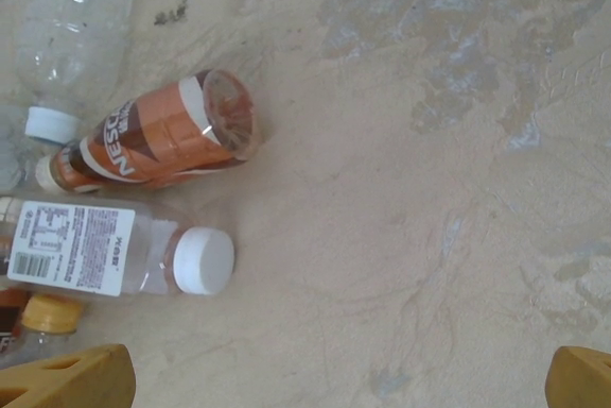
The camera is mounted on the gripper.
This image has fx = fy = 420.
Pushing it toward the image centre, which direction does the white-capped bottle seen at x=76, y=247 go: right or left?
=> right
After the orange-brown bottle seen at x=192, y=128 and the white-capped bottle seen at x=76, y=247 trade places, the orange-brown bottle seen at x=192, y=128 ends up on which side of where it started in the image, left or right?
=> left
